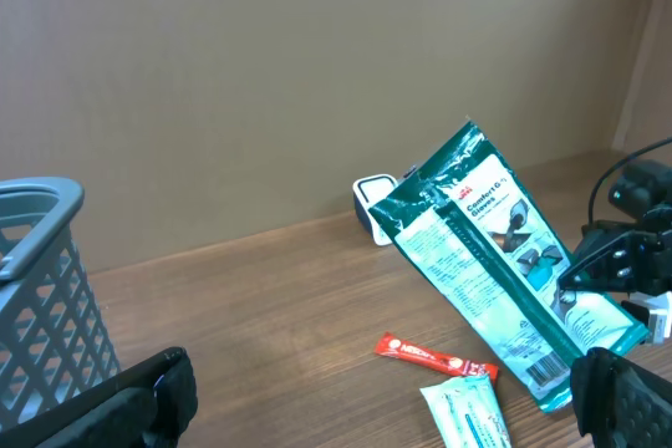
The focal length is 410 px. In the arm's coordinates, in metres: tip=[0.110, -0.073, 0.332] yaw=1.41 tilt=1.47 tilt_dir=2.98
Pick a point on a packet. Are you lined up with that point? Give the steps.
Packet: pixel (458, 217)
Spot straight below the gripper: below the image
Gap right in the image ≈ 0.057 m
Gap up in the image ≈ 0.239 m
Image right, in the arm's axes = (cos(yaw), sin(yaw)) = (cos(1.41), sin(1.41)) = (0.160, 0.987)
Image up, in the arm's axes = (-sin(yaw), cos(yaw)) = (-0.987, 0.160)
Move = gap right × image right + gap up × image up = 0.057 × (0.160, 0.987) + 0.239 × (-0.987, 0.160) = (-0.227, 0.094) m
New position = tip + move = (0.110, -0.073) + (-0.227, 0.094) = (-0.117, 0.021) m
Length of the move = √((-0.227)² + 0.094²) = 0.246 m
Lined up (within 0.02 m)? 0.246 ≥ 0.02, so no
